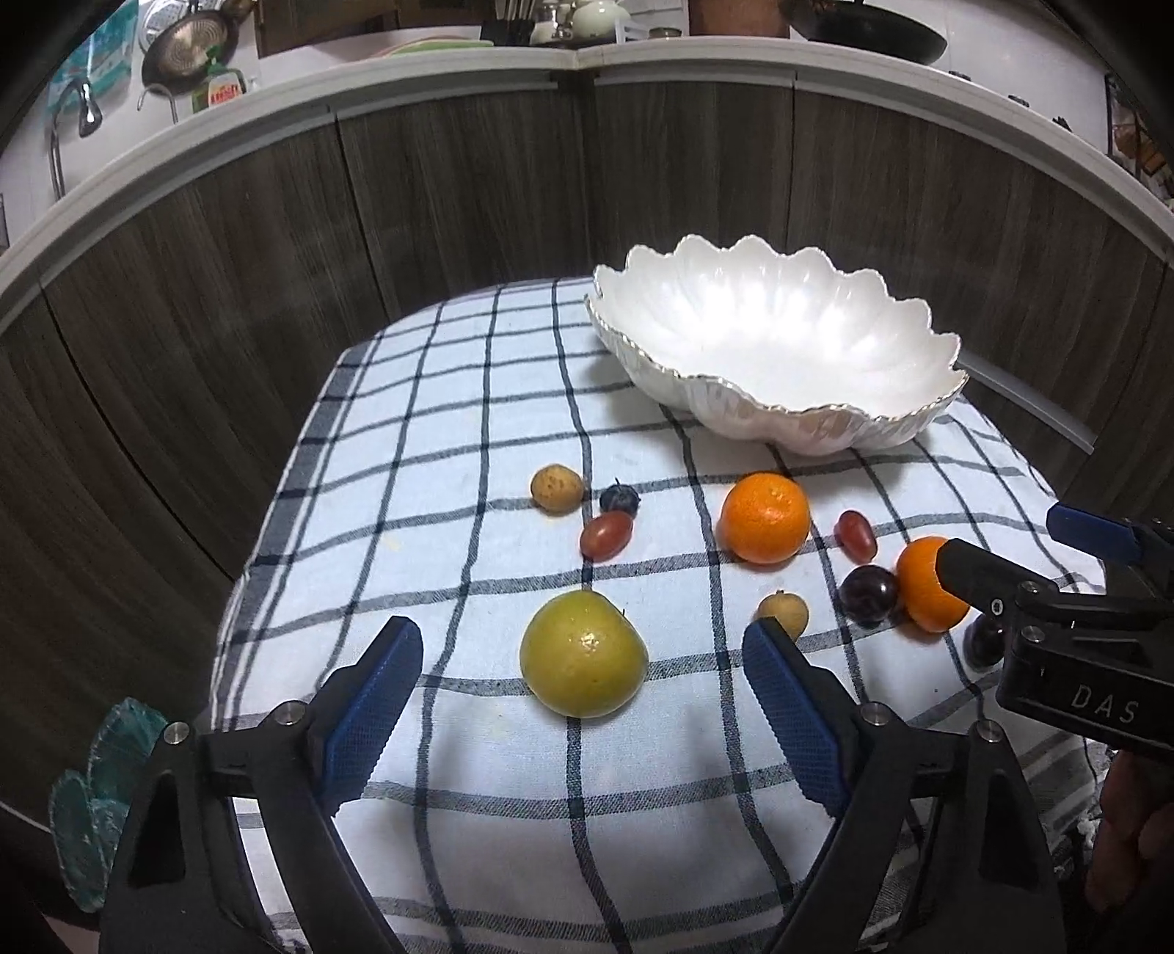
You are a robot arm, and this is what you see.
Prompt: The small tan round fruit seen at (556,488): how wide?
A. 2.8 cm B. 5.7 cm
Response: A

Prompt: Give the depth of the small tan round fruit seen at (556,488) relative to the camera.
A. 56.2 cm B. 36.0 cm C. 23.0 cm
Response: C

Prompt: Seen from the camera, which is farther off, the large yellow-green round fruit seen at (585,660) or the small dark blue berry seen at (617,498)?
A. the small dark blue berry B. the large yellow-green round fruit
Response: A

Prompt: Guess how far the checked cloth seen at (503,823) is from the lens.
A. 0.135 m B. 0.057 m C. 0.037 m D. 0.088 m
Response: A

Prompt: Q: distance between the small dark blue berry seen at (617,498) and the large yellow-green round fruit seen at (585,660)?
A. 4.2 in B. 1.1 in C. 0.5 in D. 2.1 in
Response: A

